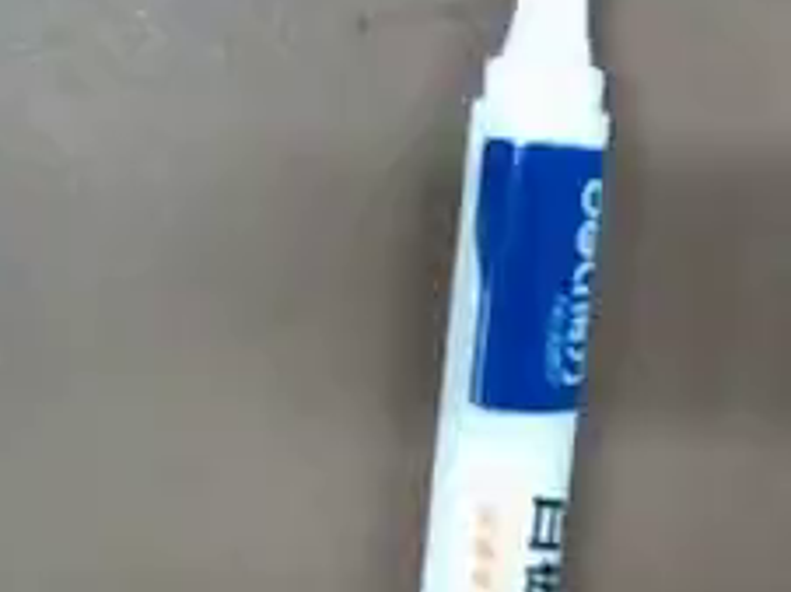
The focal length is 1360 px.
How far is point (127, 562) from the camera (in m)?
0.16
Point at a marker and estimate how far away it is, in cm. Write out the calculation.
Pixel: (512, 502)
Opposite edges: (433, 469), (569, 483)
Apparent size = sqrt((569 - 433)^2 + (483 - 469)^2) = 137 px
Actual size: about 1.5 cm
Distance from the camera = focal length * actual size / apparent size = 1360 * 1.5 / 137 = 14.9 cm
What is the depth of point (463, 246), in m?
0.14
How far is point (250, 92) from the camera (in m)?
0.15
